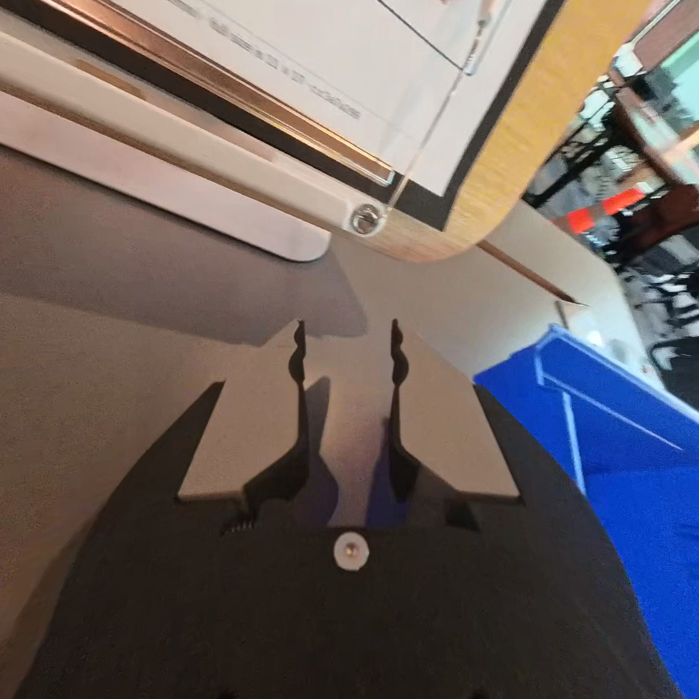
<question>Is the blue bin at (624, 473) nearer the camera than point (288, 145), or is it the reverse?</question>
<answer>Point (288, 145).</answer>
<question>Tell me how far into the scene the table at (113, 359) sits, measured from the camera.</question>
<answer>Around 14.0 cm.</answer>
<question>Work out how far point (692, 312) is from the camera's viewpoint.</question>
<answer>Around 302.7 cm.</answer>
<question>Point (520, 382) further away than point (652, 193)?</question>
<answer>No.</answer>
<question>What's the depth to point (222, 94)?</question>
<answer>Around 10.0 cm.</answer>
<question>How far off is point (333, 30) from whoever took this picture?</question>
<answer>Around 9.9 cm.</answer>
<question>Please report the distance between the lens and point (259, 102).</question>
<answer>Around 10.5 cm.</answer>
